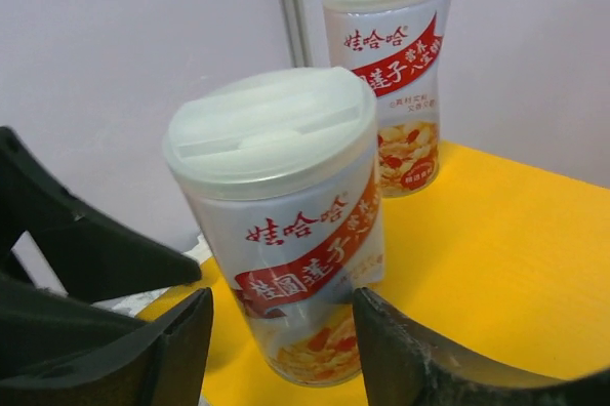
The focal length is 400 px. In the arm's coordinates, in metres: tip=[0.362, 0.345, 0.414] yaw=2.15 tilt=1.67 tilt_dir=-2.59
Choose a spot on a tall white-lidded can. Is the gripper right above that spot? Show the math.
Tall white-lidded can: pixel (272, 155)
Where the gripper would land: (283, 296)
Gap right in the picture ≈ 0.009 m (measured parallel to the ground, though from here the point appears left of the landing spot)
Gap up in the picture ≈ 0.006 m
Picture right, in the arm's axes = (cos(yaw), sin(yaw)) = (cos(2.15), sin(2.15)) = (-0.547, 0.837)
Picture up, in the arm's axes = (-sin(yaw), cos(yaw)) = (-0.837, -0.547)
Move = gap right × picture right + gap up × picture up = 0.009 × (-0.547, 0.837) + 0.006 × (-0.837, -0.547) = (-0.010, 0.004) m
New position = tip + move = (0.362, 0.345) + (-0.010, 0.004) = (0.352, 0.349) m
Length of the move = √((-0.010)² + 0.004²) = 0.011 m
Lined up (within 0.02 m)? 0.011 < 0.02, so yes
